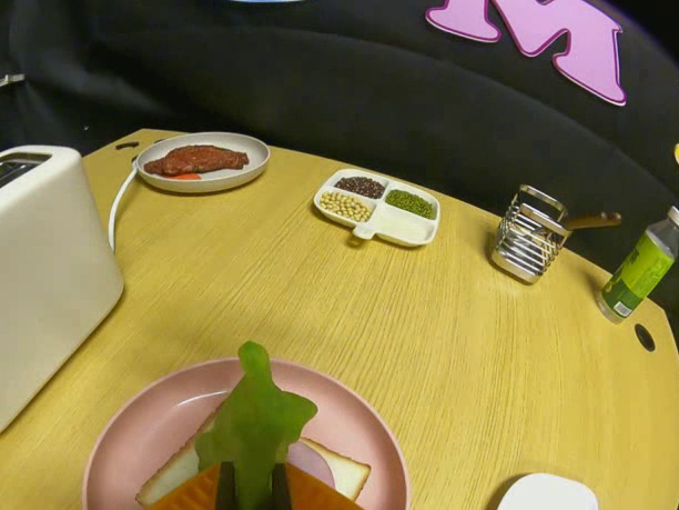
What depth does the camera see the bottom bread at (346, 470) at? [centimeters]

18.1

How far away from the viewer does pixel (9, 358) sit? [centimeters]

15.2

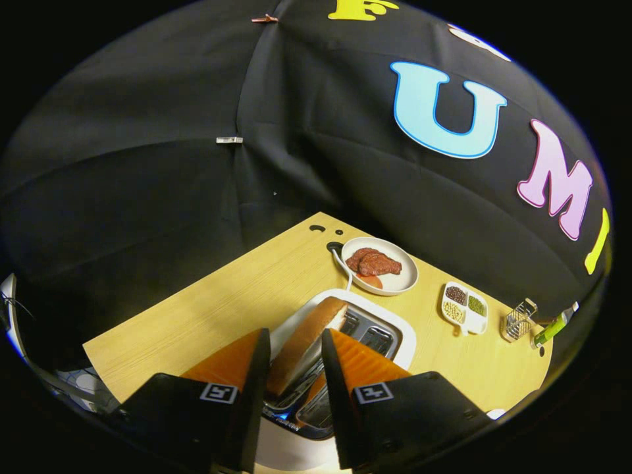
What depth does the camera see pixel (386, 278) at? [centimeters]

46.1

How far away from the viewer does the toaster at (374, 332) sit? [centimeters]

17.0

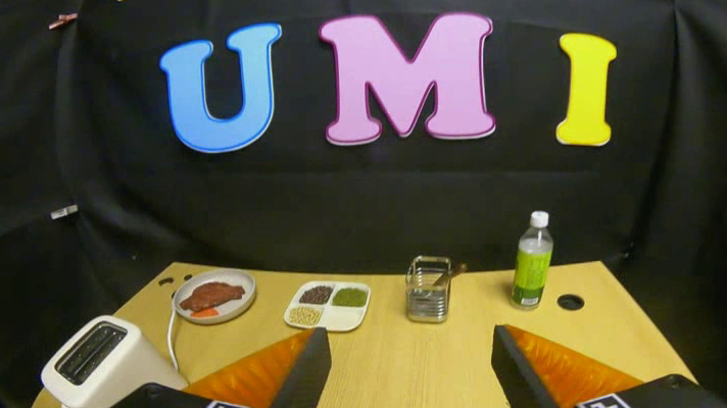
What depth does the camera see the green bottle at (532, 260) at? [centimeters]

49.8

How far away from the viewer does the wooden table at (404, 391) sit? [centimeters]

40.4

